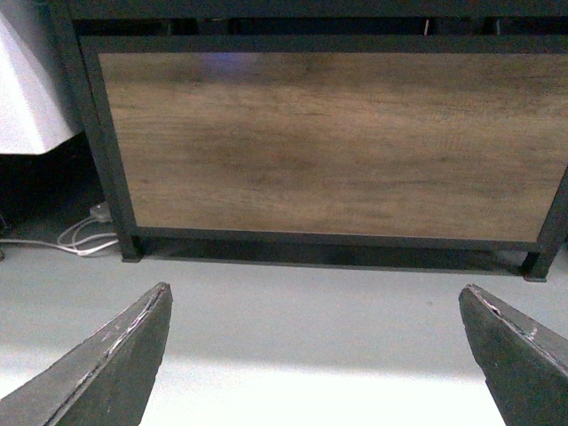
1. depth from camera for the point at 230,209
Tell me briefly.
Estimated at 81.0 cm.
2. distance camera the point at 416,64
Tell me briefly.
64.1 cm from the camera.
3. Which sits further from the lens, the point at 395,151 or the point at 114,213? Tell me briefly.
Farther: the point at 114,213
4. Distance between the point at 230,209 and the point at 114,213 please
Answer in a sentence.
That's roughly 28.7 cm.
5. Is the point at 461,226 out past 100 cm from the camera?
No.
